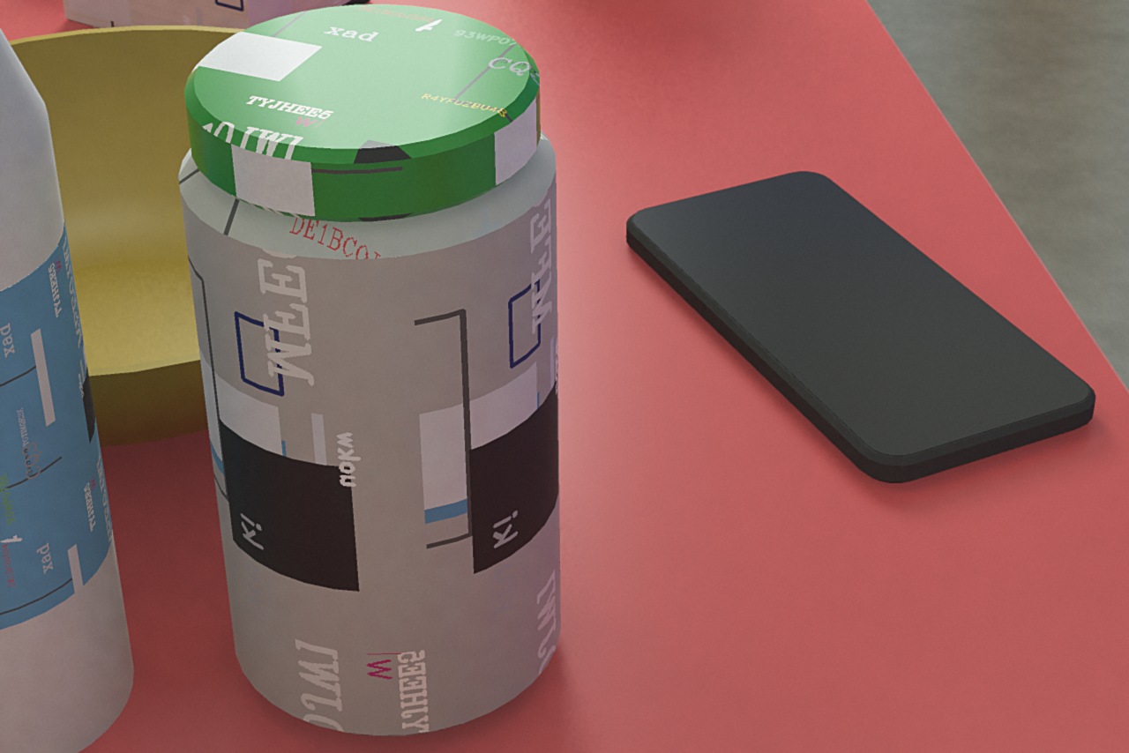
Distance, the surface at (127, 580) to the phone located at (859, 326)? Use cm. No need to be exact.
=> ~21 centimetres
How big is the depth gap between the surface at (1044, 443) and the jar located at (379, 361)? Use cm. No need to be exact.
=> ~15 centimetres
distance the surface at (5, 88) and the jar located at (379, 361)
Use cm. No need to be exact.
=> ~8 centimetres
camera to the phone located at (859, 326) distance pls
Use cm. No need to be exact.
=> ~58 centimetres
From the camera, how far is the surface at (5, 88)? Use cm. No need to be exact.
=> ~39 centimetres
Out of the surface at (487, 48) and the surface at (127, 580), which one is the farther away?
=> The surface at (127, 580)
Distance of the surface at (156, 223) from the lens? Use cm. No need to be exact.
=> ~64 centimetres
